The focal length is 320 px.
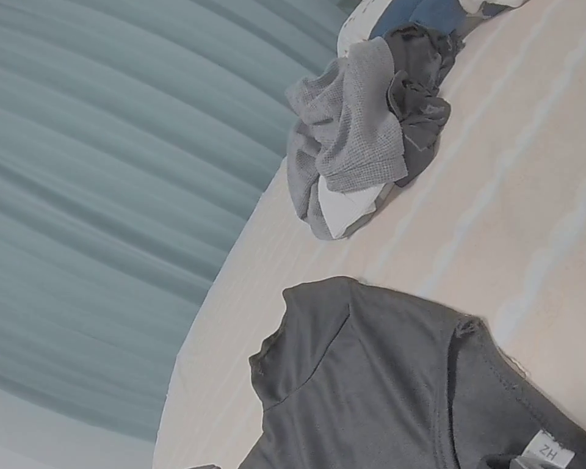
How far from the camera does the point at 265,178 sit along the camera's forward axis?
5.250 ft

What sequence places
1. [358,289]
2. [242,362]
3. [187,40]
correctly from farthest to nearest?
[187,40]
[242,362]
[358,289]

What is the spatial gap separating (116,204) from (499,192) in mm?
1729

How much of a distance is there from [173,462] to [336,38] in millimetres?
1781

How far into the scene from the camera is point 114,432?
2092 mm

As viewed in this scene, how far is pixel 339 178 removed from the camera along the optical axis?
1.062 feet

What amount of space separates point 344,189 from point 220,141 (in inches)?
52.36

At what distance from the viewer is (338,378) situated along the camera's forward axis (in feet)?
0.795

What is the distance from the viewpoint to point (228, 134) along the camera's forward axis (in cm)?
152.7

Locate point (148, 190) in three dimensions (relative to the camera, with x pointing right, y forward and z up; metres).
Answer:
(-0.717, 1.569, 0.235)

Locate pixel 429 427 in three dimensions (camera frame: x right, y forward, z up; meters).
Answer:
(0.074, 0.143, -0.106)

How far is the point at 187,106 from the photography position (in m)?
1.469

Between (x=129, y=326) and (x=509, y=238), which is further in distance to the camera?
(x=129, y=326)

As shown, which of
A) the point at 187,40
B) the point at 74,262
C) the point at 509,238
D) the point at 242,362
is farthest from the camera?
the point at 74,262

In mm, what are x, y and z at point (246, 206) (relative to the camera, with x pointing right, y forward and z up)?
(-235, 1636, 144)

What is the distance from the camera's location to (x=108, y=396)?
1.966m

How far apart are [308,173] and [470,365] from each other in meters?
0.332

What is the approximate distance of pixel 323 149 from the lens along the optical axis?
0.365 metres

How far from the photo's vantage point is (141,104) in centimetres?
144.0

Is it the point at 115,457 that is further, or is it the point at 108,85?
the point at 115,457

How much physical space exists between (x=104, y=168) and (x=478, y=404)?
177.1cm

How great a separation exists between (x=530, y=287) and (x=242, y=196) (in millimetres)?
1547

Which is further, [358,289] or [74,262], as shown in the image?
[74,262]
